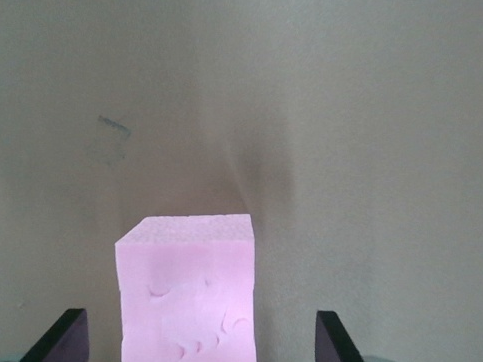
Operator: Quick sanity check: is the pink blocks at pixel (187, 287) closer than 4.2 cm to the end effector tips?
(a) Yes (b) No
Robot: (a) Yes
